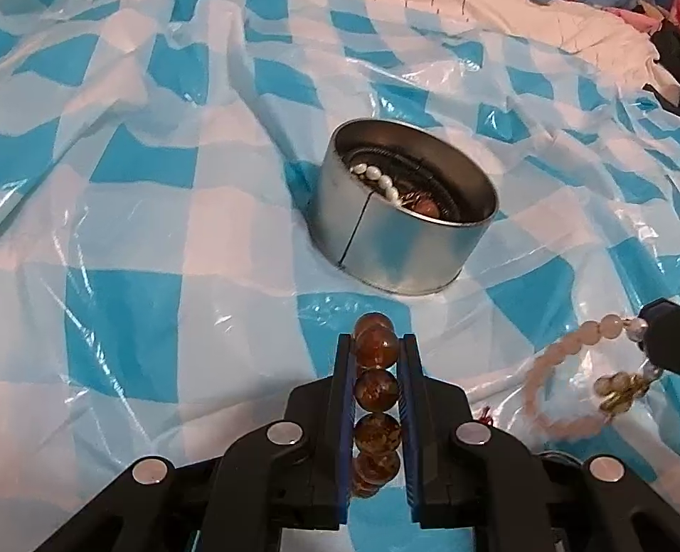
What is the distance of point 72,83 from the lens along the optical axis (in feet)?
0.742

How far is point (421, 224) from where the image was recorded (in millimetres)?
198

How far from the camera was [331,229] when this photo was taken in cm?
22.1

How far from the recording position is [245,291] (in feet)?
0.633

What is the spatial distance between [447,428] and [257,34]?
39.8 centimetres

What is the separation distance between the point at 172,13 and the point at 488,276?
329 millimetres

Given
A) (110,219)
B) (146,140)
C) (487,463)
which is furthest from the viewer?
(146,140)

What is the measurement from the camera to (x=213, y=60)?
295 mm

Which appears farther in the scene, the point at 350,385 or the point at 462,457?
the point at 350,385

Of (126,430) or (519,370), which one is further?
(519,370)

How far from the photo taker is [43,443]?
0.137m

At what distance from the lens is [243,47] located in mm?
305

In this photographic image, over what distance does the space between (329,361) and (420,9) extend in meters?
0.601

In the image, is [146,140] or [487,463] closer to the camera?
[487,463]

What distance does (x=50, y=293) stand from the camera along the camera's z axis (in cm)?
16.2

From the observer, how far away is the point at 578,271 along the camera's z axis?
0.245m

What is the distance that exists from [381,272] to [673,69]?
1061 mm

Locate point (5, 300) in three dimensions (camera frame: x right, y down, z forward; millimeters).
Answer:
(-149, 15, 153)

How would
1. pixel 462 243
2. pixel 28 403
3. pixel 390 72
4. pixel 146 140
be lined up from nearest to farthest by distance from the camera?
pixel 28 403 → pixel 462 243 → pixel 146 140 → pixel 390 72

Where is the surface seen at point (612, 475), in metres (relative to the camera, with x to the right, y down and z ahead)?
(0.048, 0.038, 0.063)

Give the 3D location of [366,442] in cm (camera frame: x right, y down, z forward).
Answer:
(0.7, 4.6, 11.4)

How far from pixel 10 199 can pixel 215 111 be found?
16.0 cm

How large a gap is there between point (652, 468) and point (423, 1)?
68.4 cm
